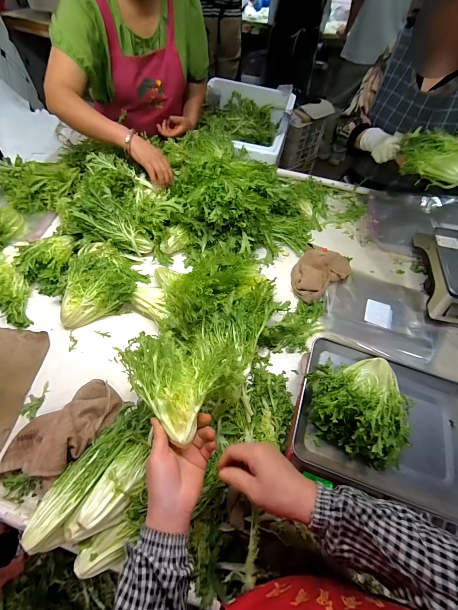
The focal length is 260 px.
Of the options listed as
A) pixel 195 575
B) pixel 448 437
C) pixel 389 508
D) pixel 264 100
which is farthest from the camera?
pixel 264 100

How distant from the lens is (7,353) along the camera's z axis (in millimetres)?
613

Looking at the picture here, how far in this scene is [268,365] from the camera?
63.6 cm

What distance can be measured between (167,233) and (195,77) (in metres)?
0.655

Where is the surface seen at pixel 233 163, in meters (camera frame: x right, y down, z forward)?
(0.012, -0.442, 0.814)

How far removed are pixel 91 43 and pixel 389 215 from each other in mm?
1043

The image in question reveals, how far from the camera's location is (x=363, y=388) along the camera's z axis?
0.436 metres

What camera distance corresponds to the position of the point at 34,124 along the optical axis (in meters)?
1.168

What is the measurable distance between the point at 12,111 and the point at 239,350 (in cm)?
138.4

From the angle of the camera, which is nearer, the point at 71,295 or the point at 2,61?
the point at 71,295

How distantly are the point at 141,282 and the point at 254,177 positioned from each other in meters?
0.464

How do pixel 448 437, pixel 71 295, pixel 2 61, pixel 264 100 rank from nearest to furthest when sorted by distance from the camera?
pixel 448 437
pixel 71 295
pixel 2 61
pixel 264 100

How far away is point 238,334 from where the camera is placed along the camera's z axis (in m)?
0.592

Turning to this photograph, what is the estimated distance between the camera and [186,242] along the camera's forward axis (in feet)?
2.544

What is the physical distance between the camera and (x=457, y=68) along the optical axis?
2.489 feet

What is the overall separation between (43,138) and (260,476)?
63.21 inches

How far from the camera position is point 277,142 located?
1.031 m

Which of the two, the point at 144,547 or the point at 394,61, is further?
the point at 394,61

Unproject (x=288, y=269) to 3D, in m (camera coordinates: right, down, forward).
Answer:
(0.179, -0.107, 0.783)

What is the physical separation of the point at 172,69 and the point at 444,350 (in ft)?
3.841

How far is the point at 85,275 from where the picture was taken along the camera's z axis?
0.644 m

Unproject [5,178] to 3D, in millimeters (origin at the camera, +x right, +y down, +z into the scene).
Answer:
(-684, -387, 801)

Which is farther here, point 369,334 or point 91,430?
point 369,334
